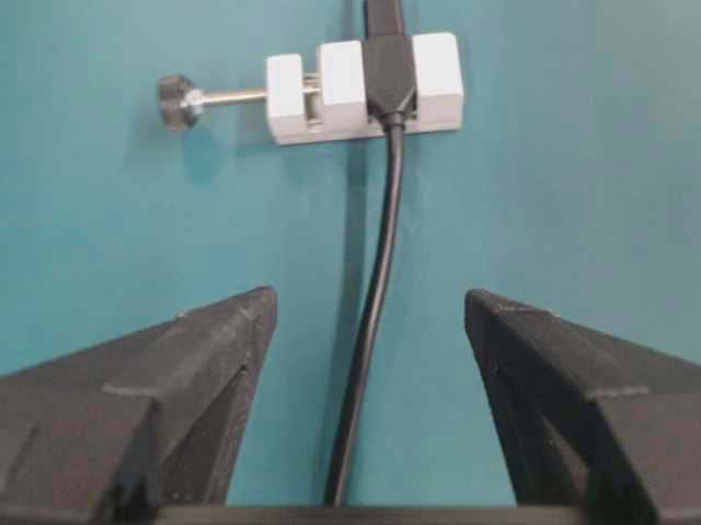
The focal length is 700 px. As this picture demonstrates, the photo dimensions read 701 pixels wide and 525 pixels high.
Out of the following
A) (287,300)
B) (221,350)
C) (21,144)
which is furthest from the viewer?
(21,144)

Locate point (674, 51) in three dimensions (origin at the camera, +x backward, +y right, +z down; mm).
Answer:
(-229, 111, -68)

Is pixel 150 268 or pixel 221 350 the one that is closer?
pixel 221 350

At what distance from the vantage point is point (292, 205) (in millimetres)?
223

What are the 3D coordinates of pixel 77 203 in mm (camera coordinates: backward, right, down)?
(-233, -87, -18)

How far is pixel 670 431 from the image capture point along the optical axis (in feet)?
0.28

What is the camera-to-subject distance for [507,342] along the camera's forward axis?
12.5 cm

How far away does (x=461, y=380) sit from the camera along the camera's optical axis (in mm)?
195

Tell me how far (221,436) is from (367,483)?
6.9cm

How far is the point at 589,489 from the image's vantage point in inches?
3.64

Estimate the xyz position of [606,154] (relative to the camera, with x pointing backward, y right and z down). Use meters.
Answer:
(-0.217, 0.084, -0.032)

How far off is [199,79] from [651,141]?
0.15 m

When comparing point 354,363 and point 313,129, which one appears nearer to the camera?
point 354,363

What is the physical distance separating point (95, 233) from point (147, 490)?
150 millimetres

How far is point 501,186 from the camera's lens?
217 mm

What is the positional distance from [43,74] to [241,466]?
0.16 m

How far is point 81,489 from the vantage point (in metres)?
0.09

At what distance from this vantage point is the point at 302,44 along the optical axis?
24.8cm

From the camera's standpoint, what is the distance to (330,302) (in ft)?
0.68

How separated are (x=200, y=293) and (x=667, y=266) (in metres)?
0.14

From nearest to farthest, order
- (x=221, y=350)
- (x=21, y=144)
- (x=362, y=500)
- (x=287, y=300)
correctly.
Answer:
(x=221, y=350) → (x=362, y=500) → (x=287, y=300) → (x=21, y=144)

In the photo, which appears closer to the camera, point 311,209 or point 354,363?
point 354,363

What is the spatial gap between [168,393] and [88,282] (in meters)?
0.14
